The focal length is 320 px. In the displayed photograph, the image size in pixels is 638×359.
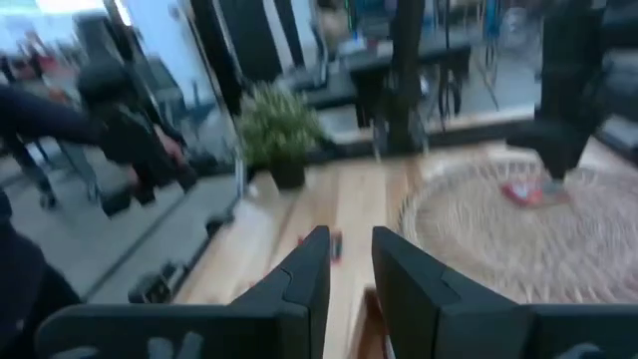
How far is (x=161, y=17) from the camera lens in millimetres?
3226

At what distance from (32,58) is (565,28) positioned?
13.415 feet

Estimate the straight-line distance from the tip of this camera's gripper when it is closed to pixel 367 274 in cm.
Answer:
35.4

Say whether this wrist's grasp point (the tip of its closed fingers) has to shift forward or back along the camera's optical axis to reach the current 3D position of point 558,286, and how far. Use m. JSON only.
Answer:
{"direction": "forward", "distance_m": 0.247}

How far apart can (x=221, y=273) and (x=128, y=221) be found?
2.314 m

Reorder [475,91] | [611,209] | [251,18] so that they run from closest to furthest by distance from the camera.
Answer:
[611,209] → [475,91] → [251,18]

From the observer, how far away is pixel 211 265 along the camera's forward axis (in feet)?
1.750

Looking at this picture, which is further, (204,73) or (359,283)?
(204,73)

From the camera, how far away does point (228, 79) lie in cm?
69.7

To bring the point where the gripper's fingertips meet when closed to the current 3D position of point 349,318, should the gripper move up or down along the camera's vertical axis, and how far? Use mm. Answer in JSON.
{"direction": "down", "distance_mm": 144}

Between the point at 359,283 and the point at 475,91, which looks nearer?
the point at 359,283

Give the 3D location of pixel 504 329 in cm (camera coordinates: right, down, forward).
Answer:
(2.4, 1.9, 4.2)

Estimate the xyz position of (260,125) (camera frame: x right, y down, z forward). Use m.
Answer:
(-0.103, -0.103, 0.582)

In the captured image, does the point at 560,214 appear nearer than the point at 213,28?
Yes

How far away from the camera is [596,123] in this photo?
0.365 m

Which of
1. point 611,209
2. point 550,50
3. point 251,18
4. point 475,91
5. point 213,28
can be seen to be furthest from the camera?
point 251,18

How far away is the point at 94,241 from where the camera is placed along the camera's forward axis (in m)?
2.292

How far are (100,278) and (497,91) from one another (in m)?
3.314

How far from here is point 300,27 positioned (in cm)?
382.7

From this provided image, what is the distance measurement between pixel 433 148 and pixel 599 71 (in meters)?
0.374

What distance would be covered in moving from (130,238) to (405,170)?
2176 millimetres

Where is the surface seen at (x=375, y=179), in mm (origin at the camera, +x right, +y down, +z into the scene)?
(115, -5, 649)

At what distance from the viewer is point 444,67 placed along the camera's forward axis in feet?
3.216

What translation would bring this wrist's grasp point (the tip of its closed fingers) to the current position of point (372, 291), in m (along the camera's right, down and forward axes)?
(0.046, 0.095, 0.229)

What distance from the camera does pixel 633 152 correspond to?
513mm

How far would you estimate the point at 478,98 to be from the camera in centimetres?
279.1

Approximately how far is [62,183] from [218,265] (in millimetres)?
3981
